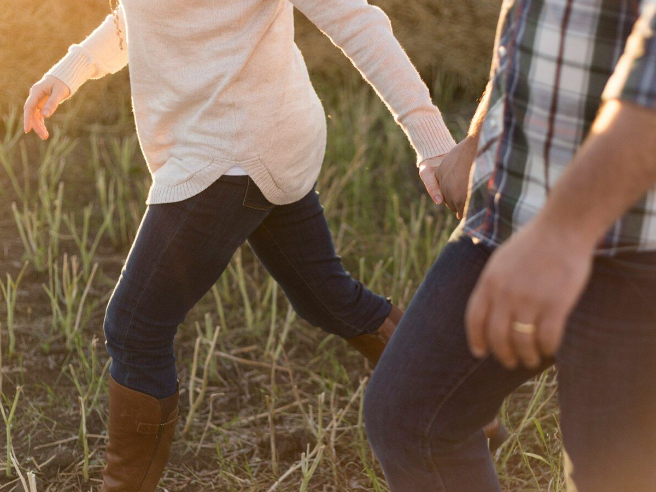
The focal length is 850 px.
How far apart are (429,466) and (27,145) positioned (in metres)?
3.02

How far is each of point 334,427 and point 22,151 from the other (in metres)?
1.97

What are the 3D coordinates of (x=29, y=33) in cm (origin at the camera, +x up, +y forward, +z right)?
(95, 382, -133)

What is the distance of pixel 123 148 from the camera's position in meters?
3.46

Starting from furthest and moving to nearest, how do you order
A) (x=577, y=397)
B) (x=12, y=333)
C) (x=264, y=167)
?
(x=12, y=333) → (x=264, y=167) → (x=577, y=397)

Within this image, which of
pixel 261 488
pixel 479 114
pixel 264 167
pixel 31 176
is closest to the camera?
pixel 479 114

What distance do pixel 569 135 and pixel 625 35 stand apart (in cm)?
13

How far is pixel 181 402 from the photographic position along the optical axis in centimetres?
241

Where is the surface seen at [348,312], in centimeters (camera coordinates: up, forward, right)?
(-15, 197, 5)

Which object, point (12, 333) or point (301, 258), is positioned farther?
point (12, 333)

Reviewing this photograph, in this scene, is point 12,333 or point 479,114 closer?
point 479,114

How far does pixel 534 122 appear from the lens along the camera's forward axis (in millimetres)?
1045

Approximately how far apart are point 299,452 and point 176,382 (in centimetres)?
54

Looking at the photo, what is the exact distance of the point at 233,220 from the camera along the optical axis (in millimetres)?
1632

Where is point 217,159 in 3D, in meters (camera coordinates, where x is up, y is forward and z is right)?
(0.16, 1.57, -0.20)

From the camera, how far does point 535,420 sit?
181 cm

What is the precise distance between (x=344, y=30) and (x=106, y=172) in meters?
2.30

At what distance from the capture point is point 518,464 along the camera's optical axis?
2.12m

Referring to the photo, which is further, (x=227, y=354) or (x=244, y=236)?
(x=227, y=354)

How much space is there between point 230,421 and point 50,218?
0.99m

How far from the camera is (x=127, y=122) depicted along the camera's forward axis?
4.00m

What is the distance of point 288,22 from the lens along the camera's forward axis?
1.63 meters

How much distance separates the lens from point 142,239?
1620mm
